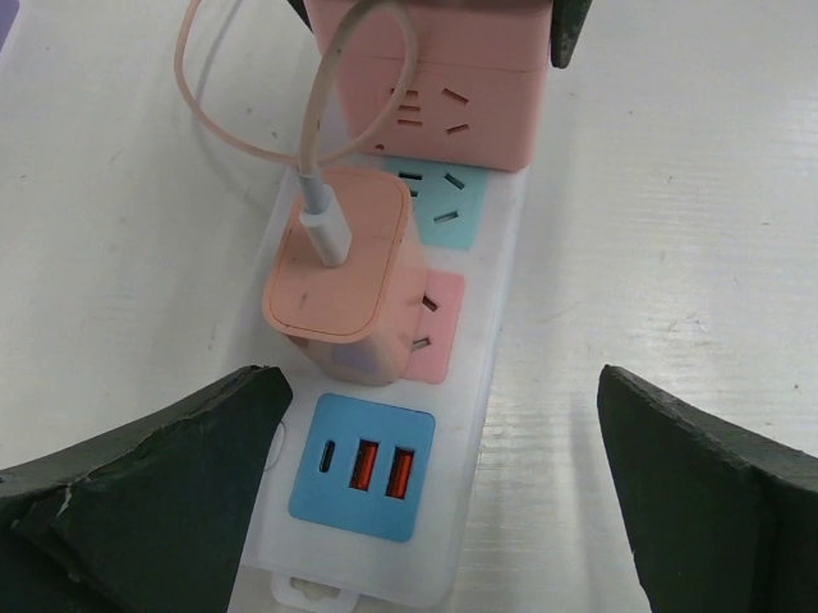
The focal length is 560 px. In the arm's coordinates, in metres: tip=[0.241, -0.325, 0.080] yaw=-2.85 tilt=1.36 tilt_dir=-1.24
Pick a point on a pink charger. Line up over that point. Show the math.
Pink charger: pixel (340, 268)
Spot straight below the gripper: (430, 398)
Error right in the picture ≈ -0.013 m
Error up in the picture ≈ 0.019 m
Picture right, in the arm's axes = (cos(yaw), sin(yaw)) = (cos(-2.85), sin(-2.85)) = (-0.958, -0.287)
Picture up, in the arm's axes = (-sin(yaw), cos(yaw)) = (0.287, -0.958)
Move = error right × picture right + error up × picture up = -0.013 × (-0.958, -0.287) + 0.019 × (0.287, -0.958) = (0.018, -0.014) m
New position = tip + move = (0.241, -0.325) + (0.018, -0.014) = (0.259, -0.339) m
Distance to move = √(0.018² + (-0.014)²) = 0.023 m
Lined up to begin with (within 0.02 m)? 0.023 ≥ 0.02, so no
